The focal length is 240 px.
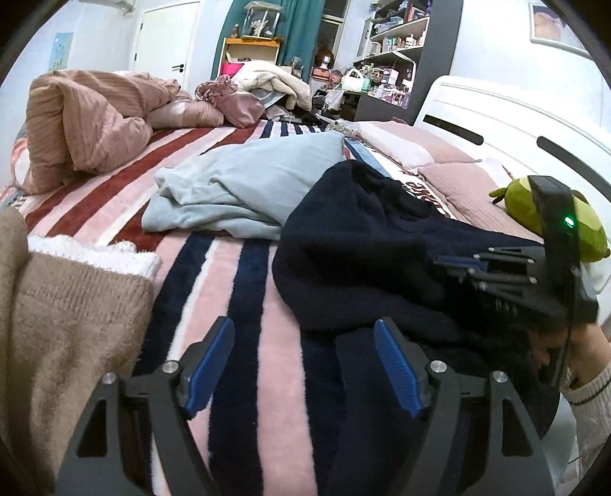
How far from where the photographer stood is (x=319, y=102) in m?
2.008

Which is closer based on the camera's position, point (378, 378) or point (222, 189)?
point (378, 378)

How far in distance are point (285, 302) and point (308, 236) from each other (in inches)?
2.46

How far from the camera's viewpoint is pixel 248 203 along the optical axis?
275 mm

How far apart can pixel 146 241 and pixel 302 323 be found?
0.212 metres

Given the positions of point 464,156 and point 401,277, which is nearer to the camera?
point 401,277

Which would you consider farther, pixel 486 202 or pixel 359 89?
pixel 359 89

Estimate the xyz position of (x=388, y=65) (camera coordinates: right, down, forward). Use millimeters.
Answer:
(795, -1844, 1561)

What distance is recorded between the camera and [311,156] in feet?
1.013

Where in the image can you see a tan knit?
(64, 325)

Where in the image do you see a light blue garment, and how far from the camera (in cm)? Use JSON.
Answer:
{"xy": [244, 190], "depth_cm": 27.5}

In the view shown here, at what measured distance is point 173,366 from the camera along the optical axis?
0.069m

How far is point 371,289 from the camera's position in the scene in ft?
0.696

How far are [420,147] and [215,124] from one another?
2.757ft

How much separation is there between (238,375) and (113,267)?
0.135 meters

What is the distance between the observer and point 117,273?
14.2cm

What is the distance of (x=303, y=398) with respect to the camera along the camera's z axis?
152 mm

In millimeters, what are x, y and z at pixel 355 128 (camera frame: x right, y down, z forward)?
(258, -667, 1049)

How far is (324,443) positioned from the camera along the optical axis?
126 millimetres
